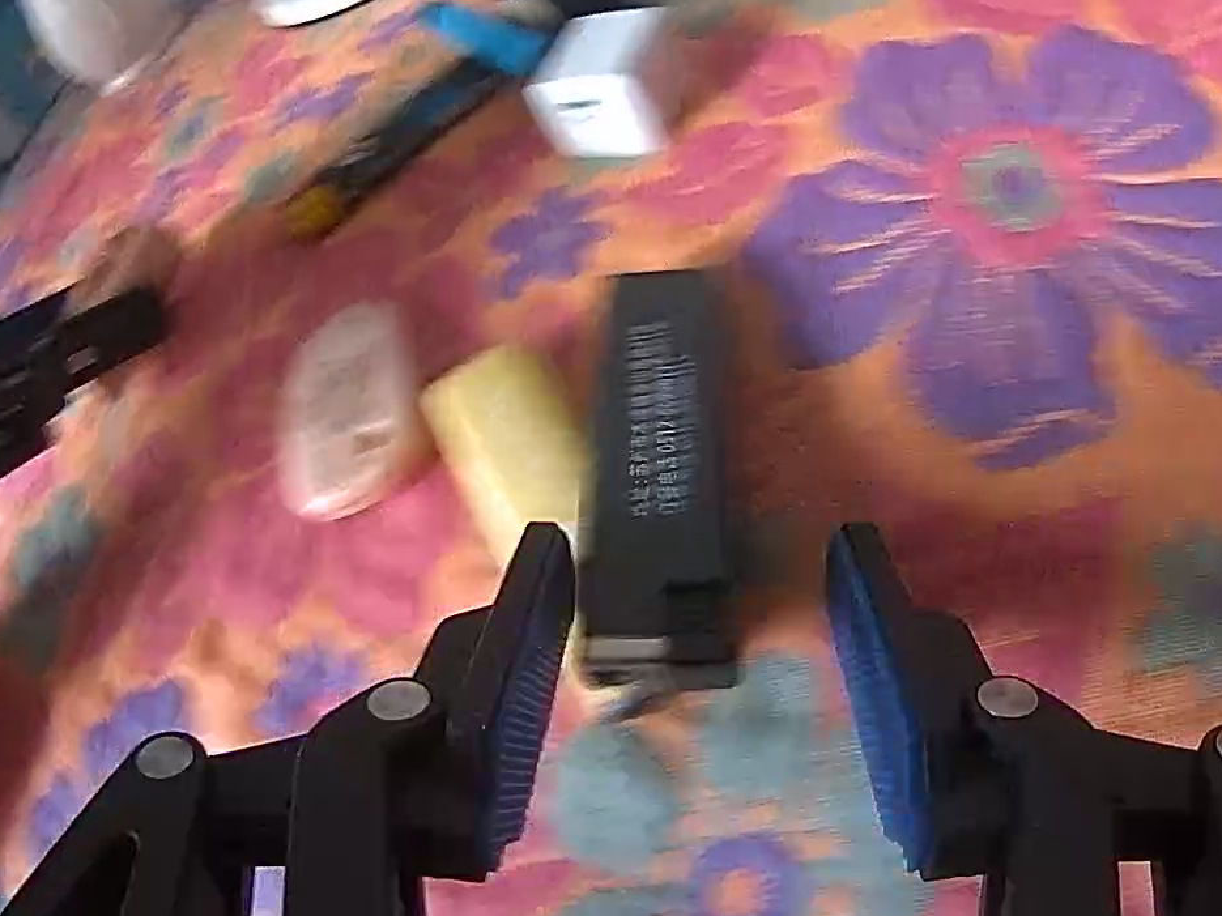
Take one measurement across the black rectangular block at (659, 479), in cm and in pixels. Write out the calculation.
Real span ≈ 2.3 cm
Endpoints: (586, 479), (728, 479)
Apparent span = 728 − 586 = 142 px
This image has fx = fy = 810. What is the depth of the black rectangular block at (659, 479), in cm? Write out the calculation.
Distance = focal length × real span ÷ apparent span = 810 × 2.3 ÷ 142 = 13.1 cm
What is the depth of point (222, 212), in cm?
25.5
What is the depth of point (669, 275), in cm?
15.9
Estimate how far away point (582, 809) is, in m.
0.113
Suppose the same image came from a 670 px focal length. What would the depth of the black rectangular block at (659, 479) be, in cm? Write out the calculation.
Distance = focal length × real span ÷ apparent span = 670 × 2.3 ÷ 142 = 10.9 cm
